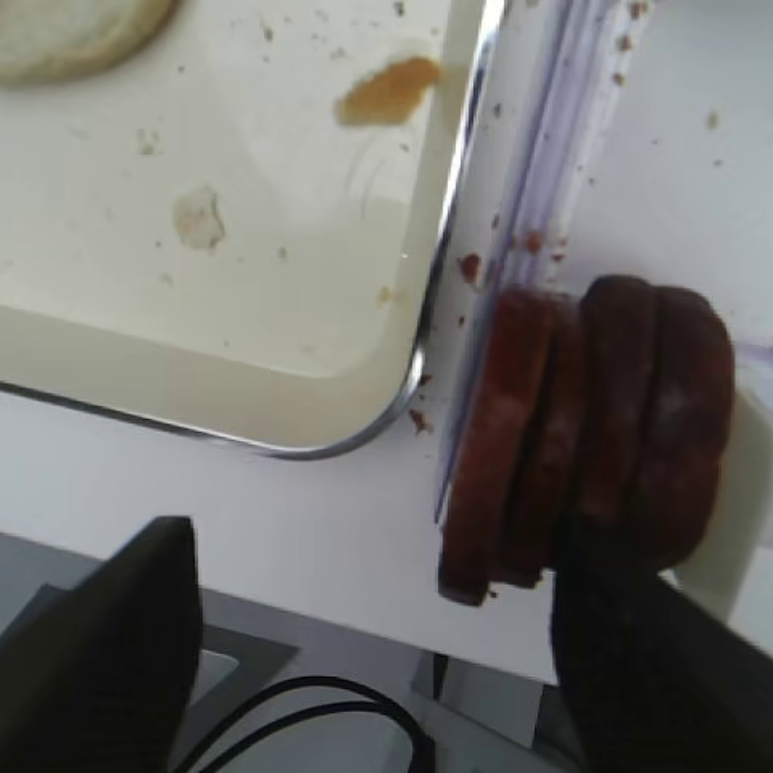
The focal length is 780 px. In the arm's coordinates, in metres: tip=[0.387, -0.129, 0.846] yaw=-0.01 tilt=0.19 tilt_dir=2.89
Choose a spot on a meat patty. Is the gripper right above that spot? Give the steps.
Meat patty: pixel (522, 322)
Going straight down, the gripper lands at: (433, 393)
Error right in the picture ≈ 0.020 m
Error up in the picture ≈ 0.034 m
Picture right, in the arm's axes = (cos(yaw), sin(yaw)) = (cos(-0.01), sin(-0.01)) = (1.000, -0.010)
Picture up, in the arm's axes = (-sin(yaw), cos(yaw)) = (0.010, 1.000)
Move = error right × picture right + error up × picture up = 0.020 × (1.000, -0.010) + 0.034 × (0.010, 1.000) = (0.020, 0.034) m
Target = tip + move = (0.387, -0.129) + (0.020, 0.034) = (0.407, -0.095) m
Length of the move = √(0.020² + 0.034²) = 0.039 m
Lined up (within 0.02 m)? 0.039 ≥ 0.02, so no
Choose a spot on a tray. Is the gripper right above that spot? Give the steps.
Tray: pixel (28, 269)
Going straight down, the gripper lands at: (433, 393)
Error right in the picture ≈ -0.100 m
Error up in the picture ≈ 0.027 m
Picture right, in the arm's axes = (cos(yaw), sin(yaw)) = (cos(-0.01), sin(-0.01)) = (1.000, -0.010)
Picture up, in the arm's axes = (-sin(yaw), cos(yaw)) = (0.010, 1.000)
Move = error right × picture right + error up × picture up = -0.100 × (1.000, -0.010) + 0.027 × (0.010, 1.000) = (-0.100, 0.028) m
Target = tip + move = (0.387, -0.129) + (-0.100, 0.028) = (0.287, -0.101) m
Length of the move = √((-0.100)² + 0.028²) = 0.104 m
Lined up (within 0.02 m)? 0.104 ≥ 0.02, so no
